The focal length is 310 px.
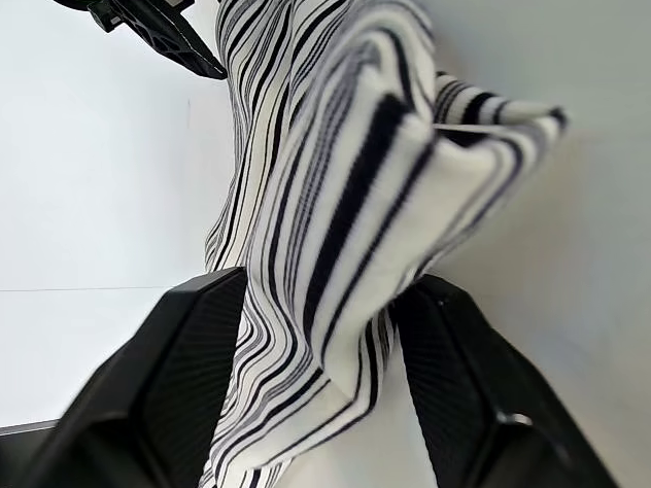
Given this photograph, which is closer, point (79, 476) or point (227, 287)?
point (79, 476)

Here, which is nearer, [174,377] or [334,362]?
[174,377]

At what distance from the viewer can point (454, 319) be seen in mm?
63

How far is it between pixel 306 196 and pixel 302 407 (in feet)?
0.257

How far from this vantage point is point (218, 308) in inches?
3.00

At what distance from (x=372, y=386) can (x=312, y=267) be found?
0.040 m

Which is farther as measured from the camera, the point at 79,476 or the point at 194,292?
the point at 194,292

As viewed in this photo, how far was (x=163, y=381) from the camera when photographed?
0.055 meters

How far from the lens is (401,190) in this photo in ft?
0.205

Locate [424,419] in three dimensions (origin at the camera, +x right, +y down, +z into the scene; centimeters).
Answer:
(2.3, 4.1, 7.1)

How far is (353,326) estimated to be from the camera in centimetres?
7.8

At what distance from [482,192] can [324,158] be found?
3.4cm

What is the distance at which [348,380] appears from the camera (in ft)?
0.280

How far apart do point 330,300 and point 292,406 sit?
0.060m

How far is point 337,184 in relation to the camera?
7.0 cm

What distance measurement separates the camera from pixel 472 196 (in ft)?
0.201

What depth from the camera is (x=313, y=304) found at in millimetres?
83

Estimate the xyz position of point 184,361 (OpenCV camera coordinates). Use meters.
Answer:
(-0.028, 0.024, 0.062)

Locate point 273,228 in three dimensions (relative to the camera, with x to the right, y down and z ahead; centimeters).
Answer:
(-1.5, -0.4, 8.8)

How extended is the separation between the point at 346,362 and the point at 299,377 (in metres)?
0.035
